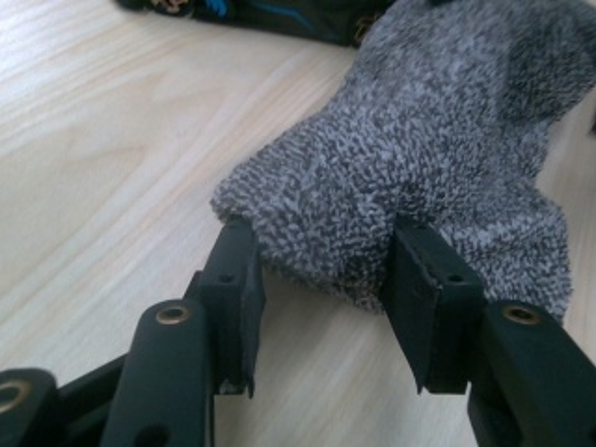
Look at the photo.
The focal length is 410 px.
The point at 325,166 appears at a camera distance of 92 mm.
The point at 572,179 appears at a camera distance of 184 mm.
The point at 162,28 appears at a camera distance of 169 mm.
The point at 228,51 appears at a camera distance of 171 mm.
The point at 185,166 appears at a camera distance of 138 mm.
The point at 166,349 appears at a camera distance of 60 mm.
